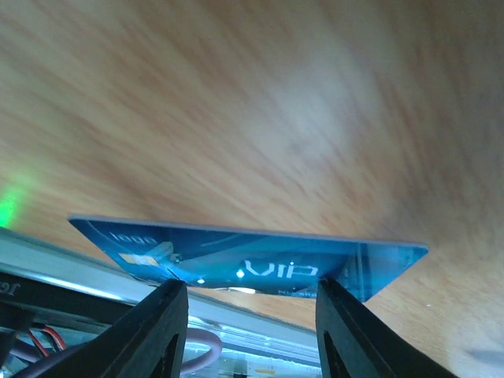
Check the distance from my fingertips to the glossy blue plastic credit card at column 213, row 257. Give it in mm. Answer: Approx. 18 mm
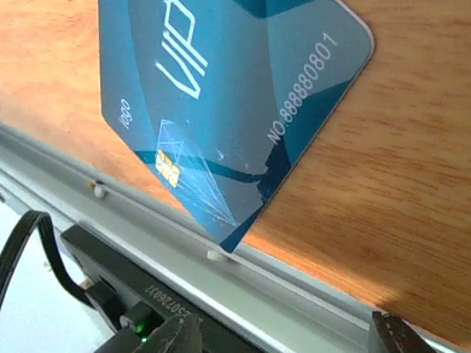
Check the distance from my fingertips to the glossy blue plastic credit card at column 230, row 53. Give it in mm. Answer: Approx. 57 mm
